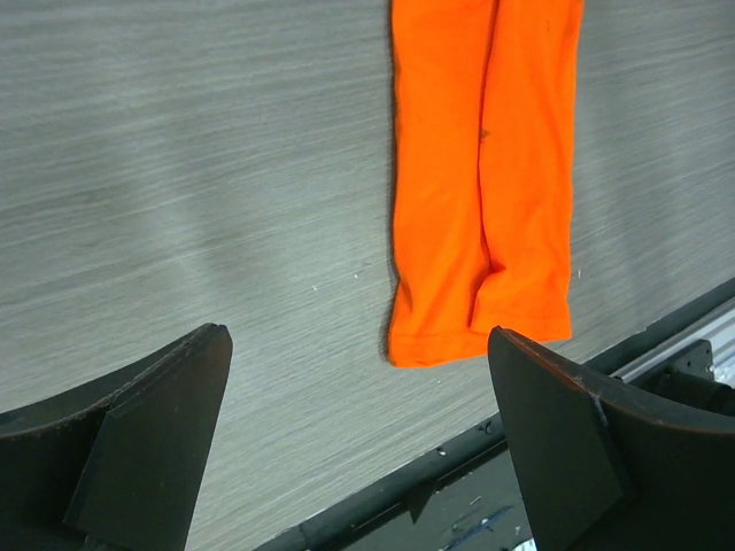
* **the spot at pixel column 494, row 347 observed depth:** 6 inches
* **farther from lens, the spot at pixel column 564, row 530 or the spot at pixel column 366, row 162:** the spot at pixel column 366, row 162
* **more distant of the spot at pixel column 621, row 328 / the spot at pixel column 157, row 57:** the spot at pixel column 621, row 328
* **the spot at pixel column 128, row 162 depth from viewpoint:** 11 inches
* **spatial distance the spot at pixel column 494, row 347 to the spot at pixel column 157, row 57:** 11 inches
